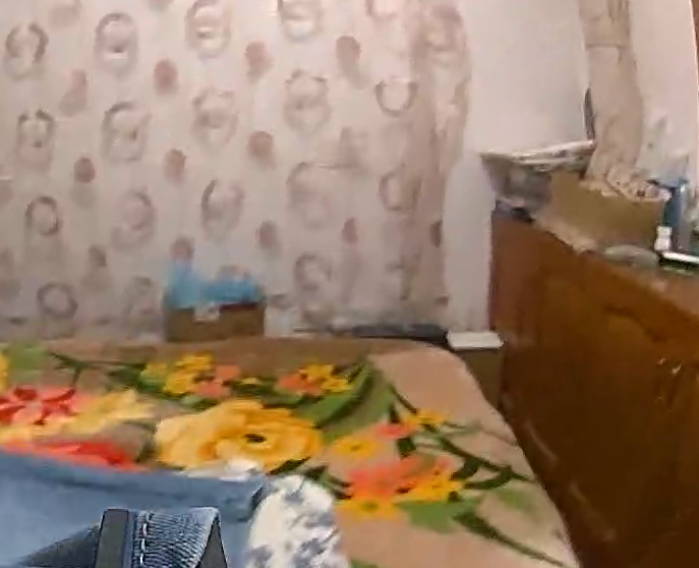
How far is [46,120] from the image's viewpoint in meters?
1.968

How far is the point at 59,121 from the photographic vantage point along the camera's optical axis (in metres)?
1.981

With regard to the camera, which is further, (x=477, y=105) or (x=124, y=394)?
(x=477, y=105)

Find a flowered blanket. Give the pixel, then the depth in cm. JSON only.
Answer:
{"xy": [254, 426], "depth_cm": 118.1}

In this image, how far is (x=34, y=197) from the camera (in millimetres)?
2019

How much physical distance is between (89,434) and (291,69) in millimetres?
1454

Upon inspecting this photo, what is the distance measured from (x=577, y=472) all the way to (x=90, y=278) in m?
1.753

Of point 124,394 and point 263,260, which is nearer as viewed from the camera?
point 124,394

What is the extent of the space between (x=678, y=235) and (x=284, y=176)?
4.299ft

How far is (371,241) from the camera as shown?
223.6cm

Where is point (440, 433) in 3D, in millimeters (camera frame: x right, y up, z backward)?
(183, -277, -1186)

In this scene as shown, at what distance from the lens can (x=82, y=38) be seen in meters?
1.933

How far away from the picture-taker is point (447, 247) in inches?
91.88

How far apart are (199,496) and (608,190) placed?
1565mm

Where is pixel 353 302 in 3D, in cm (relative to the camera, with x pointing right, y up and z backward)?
(1.5, -6.7, -227.1)

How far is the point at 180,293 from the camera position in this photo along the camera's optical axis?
2089 mm

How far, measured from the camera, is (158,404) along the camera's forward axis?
124.5 centimetres

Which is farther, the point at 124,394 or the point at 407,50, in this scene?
the point at 407,50
